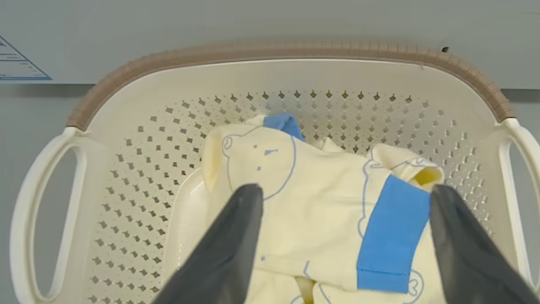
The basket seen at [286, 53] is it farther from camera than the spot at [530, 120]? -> No
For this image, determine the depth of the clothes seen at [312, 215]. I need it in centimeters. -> 27.0 centimeters
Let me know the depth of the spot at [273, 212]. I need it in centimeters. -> 28.1 centimeters
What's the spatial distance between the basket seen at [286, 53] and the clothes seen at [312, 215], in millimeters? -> 117 millimeters
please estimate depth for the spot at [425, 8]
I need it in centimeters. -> 28.9 centimeters
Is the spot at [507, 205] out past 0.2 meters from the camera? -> Yes
